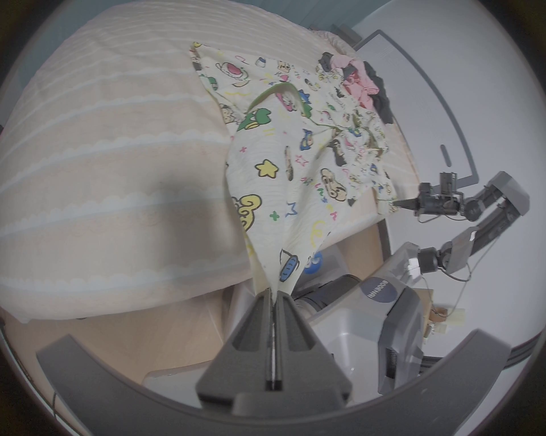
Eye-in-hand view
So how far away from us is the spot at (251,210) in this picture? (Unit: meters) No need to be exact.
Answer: 0.11m
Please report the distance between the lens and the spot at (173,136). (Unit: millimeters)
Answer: 143mm
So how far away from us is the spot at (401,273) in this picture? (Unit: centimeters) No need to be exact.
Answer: 32cm
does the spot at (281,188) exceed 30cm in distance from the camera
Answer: No
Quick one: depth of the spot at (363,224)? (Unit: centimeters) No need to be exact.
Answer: 31cm
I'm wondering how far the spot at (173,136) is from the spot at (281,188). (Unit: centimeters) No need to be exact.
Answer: 15cm
